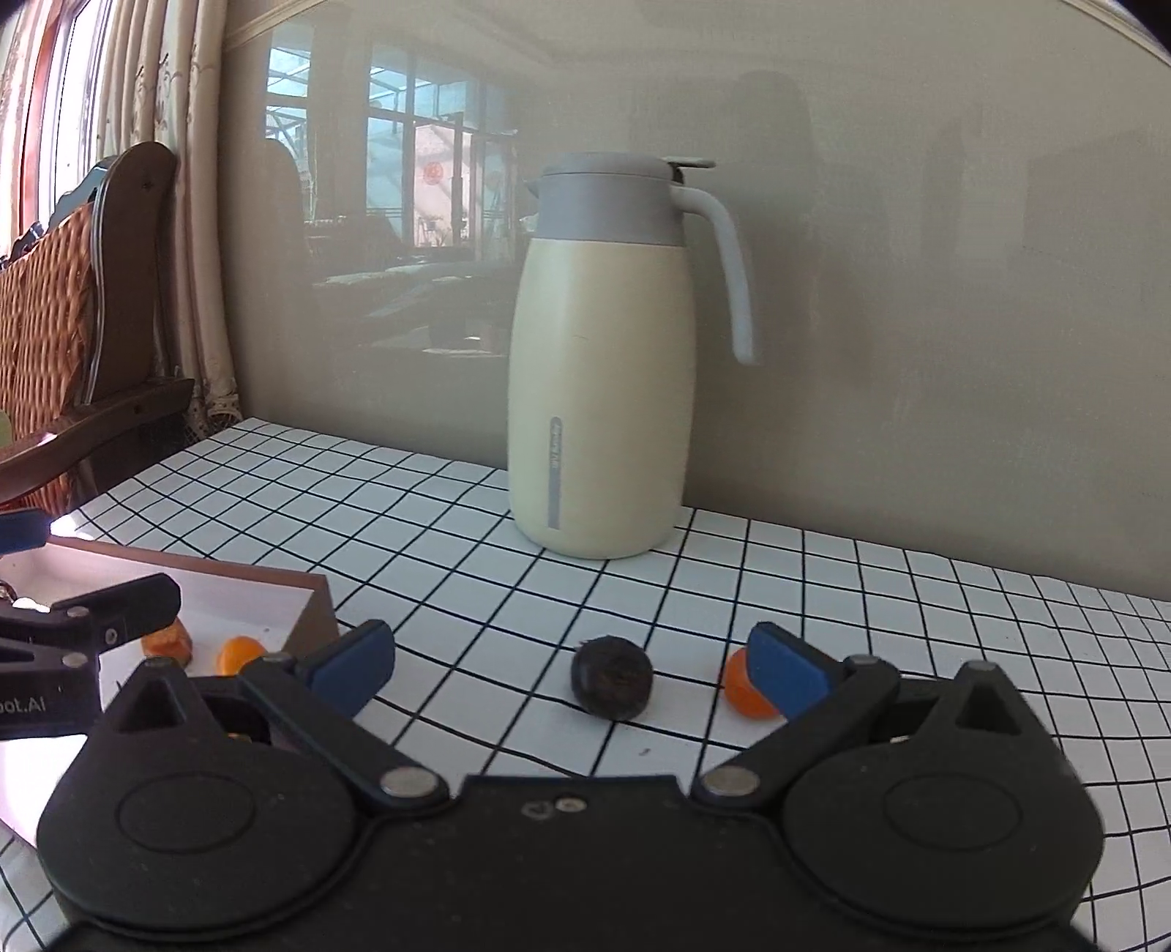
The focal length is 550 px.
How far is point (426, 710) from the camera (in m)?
0.259
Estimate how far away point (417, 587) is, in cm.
34.8
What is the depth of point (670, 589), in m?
0.357
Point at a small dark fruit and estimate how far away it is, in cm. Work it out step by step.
Location: (612, 676)
Edge pixels: (570, 667), (651, 687)
Size in pixels = √((651 − 570)² + (687 − 667)²) = 83 px
Actual size ≈ 4.1 cm
Distance = focal length × actual size / size in pixels = 550 × 4.1 / 83 = 27.2 cm
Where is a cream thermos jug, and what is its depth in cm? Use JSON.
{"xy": [604, 329], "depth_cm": 31.5}
